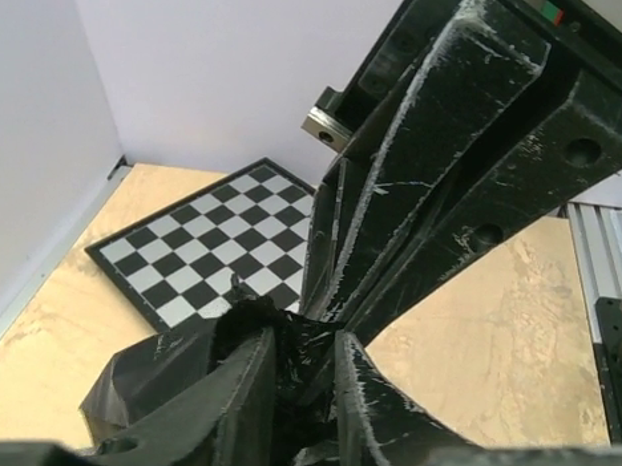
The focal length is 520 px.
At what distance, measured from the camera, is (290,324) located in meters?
0.150

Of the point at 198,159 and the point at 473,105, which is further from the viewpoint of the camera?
the point at 198,159

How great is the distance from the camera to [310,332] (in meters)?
0.150

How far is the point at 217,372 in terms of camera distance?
10.8cm

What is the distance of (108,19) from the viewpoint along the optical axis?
76.6cm

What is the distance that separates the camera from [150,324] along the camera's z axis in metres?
0.615

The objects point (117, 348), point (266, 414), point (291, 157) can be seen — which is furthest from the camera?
point (291, 157)

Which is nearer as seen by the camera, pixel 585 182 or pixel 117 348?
pixel 585 182

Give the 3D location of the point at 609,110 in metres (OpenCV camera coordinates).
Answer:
(0.065, -0.027, 0.111)

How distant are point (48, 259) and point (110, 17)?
0.356 meters

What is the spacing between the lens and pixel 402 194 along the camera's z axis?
0.442 feet

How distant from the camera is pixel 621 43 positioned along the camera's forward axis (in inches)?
4.65

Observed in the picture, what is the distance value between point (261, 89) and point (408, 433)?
753mm

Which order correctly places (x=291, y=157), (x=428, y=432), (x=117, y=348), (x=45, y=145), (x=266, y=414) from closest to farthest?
(x=428, y=432) < (x=266, y=414) < (x=117, y=348) < (x=45, y=145) < (x=291, y=157)

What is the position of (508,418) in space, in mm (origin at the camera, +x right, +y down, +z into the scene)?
(212, 200, 538)

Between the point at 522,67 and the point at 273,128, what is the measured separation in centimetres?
73.5

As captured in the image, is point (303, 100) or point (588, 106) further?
point (303, 100)

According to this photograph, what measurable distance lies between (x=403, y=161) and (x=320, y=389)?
0.239ft

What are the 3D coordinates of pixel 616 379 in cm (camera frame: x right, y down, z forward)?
(34.4, 16.5, 55.9)

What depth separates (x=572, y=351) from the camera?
599 millimetres

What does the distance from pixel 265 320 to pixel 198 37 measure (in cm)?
69.2

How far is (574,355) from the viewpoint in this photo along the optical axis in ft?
1.951

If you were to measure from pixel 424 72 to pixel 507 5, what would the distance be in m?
0.022
